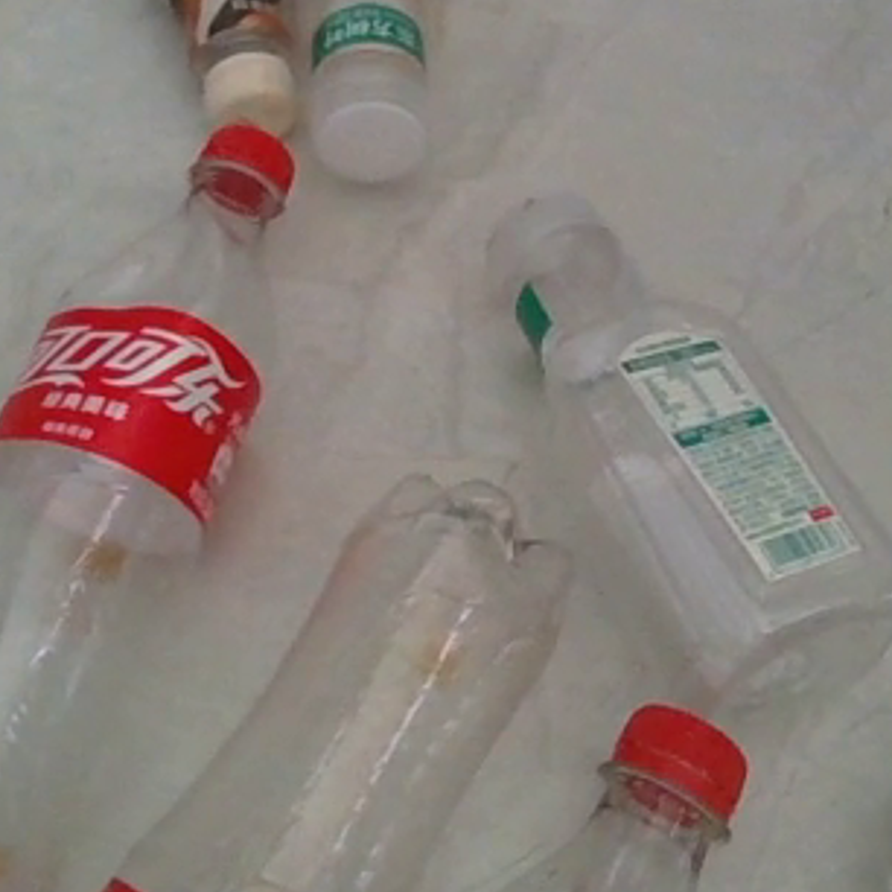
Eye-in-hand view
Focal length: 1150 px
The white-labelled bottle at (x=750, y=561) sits 0.261 metres from the camera.
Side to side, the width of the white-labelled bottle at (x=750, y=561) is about 0.058 metres.
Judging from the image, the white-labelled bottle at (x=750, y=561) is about 0.164 metres long.
